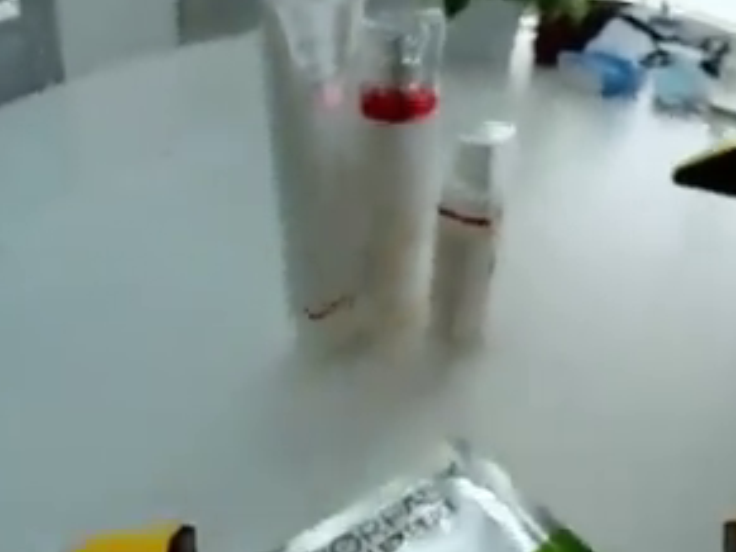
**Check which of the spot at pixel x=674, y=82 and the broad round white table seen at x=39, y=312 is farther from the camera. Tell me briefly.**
Probably the spot at pixel x=674, y=82.

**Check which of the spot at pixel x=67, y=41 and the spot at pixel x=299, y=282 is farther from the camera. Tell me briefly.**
Probably the spot at pixel x=67, y=41.

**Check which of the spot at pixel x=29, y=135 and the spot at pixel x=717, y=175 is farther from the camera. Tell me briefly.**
Probably the spot at pixel x=29, y=135.

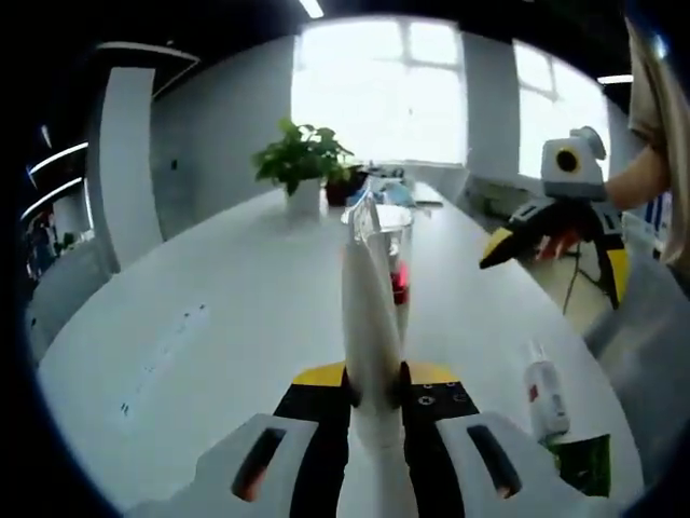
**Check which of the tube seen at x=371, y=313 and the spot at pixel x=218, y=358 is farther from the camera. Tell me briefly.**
Probably the spot at pixel x=218, y=358.

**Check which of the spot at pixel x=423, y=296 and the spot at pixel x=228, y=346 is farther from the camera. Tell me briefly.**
Probably the spot at pixel x=423, y=296.

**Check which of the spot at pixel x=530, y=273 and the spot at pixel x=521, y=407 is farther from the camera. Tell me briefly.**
Probably the spot at pixel x=530, y=273.

